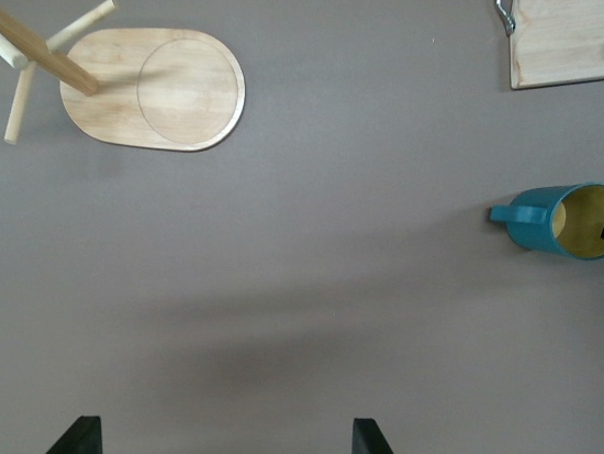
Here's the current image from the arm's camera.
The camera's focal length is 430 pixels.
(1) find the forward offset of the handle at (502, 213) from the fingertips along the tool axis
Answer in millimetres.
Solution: 325 millimetres
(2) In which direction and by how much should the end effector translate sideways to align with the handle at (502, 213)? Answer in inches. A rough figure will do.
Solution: 11 inches to the right
